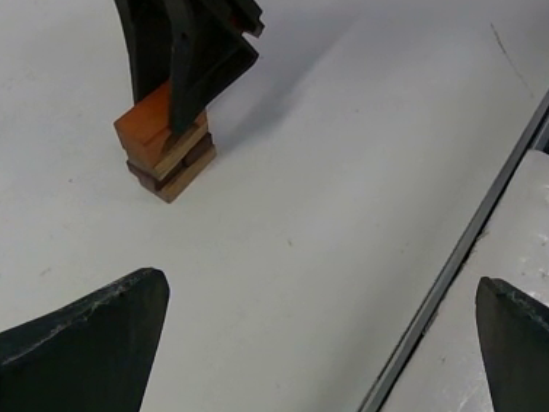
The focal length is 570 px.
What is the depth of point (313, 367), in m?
0.401
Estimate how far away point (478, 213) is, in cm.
48.1
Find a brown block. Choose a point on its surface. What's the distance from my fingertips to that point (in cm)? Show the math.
Where the fingertips would meet: pixel (317, 286), depth ~ 14.9 cm
Brown block: pixel (155, 150), depth ~ 39.4 cm
Forward = object depth - fingertip depth = 39.4 - 14.9 = 24.5 cm
Right of the fingertips ~ -12.2 cm
Down from the fingertips ~ -6.6 cm
Distance = sqrt(forward**2 + right**2 + down**2) = sqrt(24.5**2 + (-12.2)**2 + (-6.6)**2) = 28.2 cm
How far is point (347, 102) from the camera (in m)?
0.518
